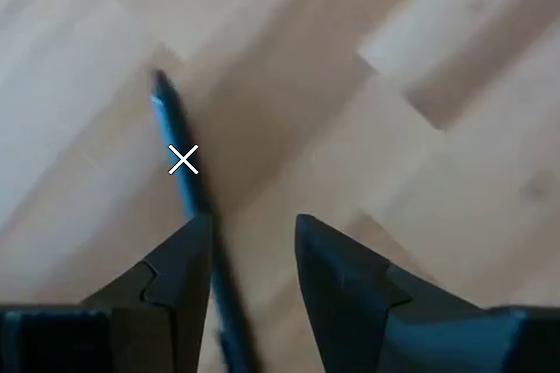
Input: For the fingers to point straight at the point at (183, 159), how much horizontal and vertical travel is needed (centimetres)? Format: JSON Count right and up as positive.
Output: {"right_cm": -2.8, "up_cm": 0.6}
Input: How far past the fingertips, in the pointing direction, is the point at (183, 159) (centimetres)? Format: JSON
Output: {"value_cm": 5.0}
